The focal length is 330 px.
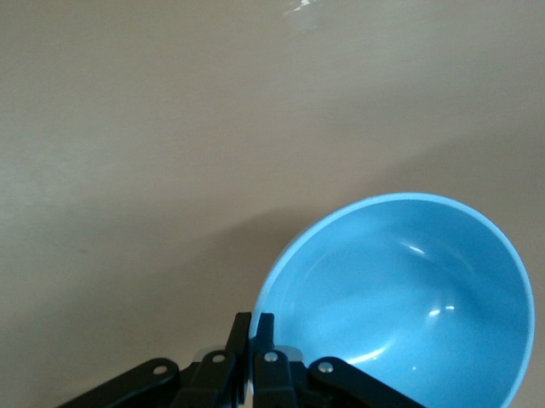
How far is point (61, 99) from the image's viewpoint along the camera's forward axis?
0.776 feet

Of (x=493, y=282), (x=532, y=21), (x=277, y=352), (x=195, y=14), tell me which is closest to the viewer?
(x=277, y=352)

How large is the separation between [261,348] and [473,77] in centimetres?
26.4

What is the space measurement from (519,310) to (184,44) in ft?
0.847

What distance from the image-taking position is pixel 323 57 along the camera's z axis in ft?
0.811

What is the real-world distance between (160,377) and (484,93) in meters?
0.298

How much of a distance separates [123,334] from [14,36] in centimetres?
23.5

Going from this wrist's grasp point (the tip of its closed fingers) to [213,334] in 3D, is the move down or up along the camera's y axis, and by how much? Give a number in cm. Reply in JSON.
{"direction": "down", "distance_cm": 4.6}

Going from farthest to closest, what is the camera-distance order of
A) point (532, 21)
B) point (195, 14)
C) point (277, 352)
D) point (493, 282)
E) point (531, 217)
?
point (531, 217)
point (532, 21)
point (195, 14)
point (493, 282)
point (277, 352)

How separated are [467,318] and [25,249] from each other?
308 millimetres

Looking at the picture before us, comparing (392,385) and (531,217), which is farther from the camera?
(531,217)

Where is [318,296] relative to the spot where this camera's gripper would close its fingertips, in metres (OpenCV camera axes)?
(0.033, -0.016, 0.009)

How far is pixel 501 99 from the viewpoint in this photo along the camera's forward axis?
266 millimetres

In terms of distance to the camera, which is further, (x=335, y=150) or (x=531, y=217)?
(x=531, y=217)

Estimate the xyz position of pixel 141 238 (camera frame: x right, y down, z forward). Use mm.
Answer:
(-105, 24, 260)

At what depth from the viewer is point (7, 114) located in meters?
0.235

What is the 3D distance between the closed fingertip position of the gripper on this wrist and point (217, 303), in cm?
11.8

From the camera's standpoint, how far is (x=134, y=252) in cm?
26.1

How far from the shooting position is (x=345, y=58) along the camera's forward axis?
249 millimetres

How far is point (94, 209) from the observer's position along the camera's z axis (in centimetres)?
25.3

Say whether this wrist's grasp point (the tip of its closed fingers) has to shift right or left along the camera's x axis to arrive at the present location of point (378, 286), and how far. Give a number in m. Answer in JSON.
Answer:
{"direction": "right", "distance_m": 0.066}

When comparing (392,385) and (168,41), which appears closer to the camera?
(392,385)

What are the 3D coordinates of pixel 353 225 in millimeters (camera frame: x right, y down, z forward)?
(39, 9, 165)

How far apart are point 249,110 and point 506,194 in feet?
0.758

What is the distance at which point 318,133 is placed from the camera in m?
0.258

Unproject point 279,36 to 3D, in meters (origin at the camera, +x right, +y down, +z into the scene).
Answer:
(0.003, -0.126, 0.241)

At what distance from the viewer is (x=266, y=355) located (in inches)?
4.66
